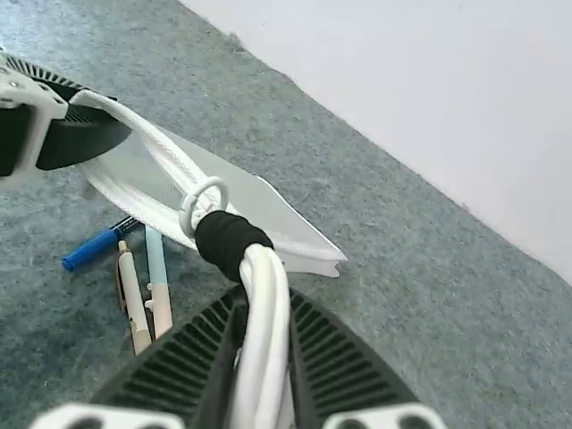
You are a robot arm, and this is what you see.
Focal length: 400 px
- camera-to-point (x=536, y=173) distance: 43 cm
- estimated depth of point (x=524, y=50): 39 cm
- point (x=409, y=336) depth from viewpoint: 35 cm
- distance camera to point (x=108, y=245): 32 cm
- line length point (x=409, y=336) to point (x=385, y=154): 26 cm
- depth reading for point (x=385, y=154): 53 cm
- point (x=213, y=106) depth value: 49 cm
